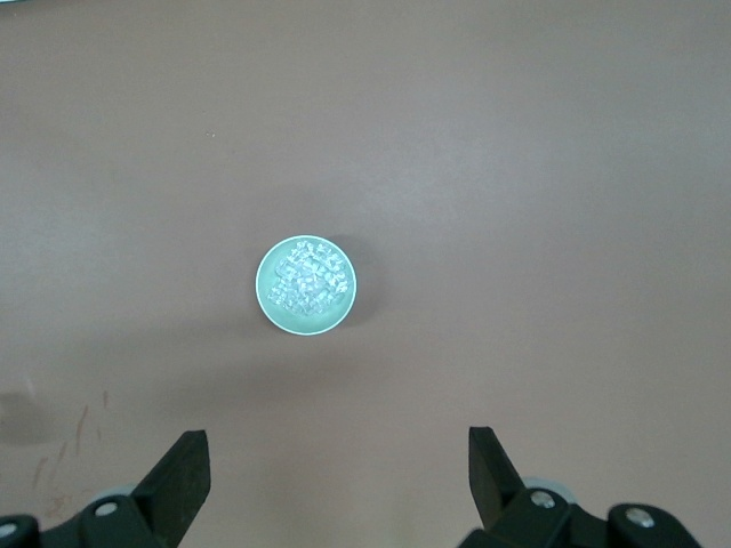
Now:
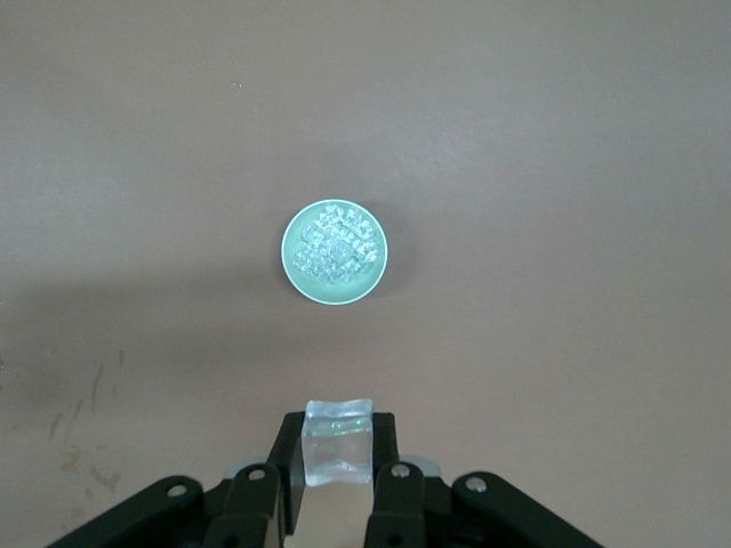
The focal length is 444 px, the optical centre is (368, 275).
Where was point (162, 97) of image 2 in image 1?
[141, 149]
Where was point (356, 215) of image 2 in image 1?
[326, 249]
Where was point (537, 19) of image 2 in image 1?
[482, 64]
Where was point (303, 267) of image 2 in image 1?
[278, 301]
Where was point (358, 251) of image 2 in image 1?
[329, 283]
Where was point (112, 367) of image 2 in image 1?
[96, 407]
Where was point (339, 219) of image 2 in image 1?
[310, 254]
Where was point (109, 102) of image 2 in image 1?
[91, 155]
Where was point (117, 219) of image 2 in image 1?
[100, 264]
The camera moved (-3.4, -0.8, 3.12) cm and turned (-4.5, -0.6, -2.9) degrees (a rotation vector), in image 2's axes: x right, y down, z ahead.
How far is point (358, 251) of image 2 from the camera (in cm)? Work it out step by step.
Same point in image 1: (329, 283)
Lens distortion: small
With the camera's turn undone = (329, 283) rotated by (4.5, 0.6, 2.9) degrees = (334, 246)
Shift in x = 334 - 358 = -24 px
Pixels from centre = 334 - 368 = -34 px
Depth = (focal length * move right - pixels from centre * move ahead) / shift = (444 * (-3.4) - (-34) * 3.12) / (-24) = (-1509.6 - (-106.08)) / (-24) = -1403.52 / (-24) = 58.5 cm
